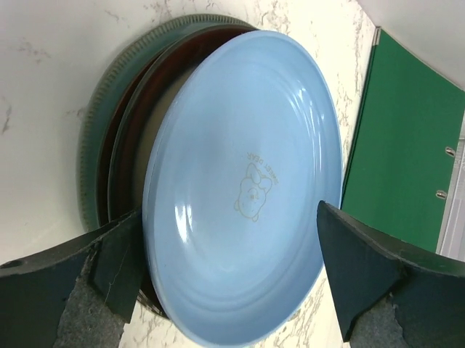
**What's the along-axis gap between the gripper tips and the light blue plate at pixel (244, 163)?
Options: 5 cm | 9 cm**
5 cm

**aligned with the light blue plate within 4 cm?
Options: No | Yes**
Yes

